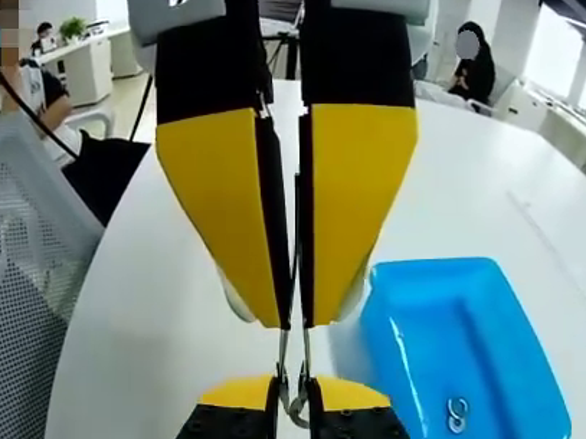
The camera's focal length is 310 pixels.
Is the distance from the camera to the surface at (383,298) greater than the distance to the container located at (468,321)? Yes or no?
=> No.
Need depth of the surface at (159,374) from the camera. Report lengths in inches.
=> 6.8 inches.
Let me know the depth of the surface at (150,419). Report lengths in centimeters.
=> 14.7 centimeters.
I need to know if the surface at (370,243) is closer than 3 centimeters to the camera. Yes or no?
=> No.
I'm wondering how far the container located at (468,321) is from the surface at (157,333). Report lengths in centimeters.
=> 25.4 centimeters.
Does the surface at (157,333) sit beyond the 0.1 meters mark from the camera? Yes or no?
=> Yes.
